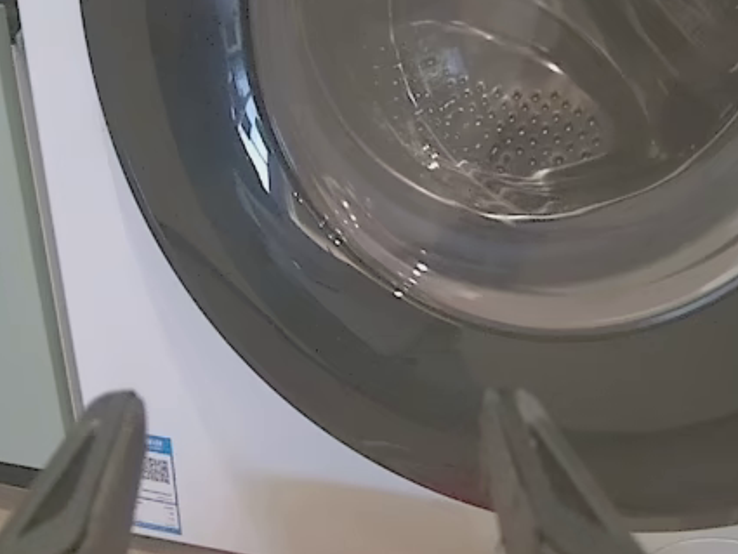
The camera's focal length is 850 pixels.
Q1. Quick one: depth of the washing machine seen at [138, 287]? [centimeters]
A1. It's about 58.9 cm away.

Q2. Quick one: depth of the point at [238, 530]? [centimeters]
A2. It's about 69.4 cm away.

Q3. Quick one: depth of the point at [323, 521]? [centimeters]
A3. It's about 66.9 cm away.

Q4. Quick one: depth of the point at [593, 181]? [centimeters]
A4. It's about 49.8 cm away.

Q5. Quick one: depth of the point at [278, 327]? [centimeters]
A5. It's about 53.5 cm away.

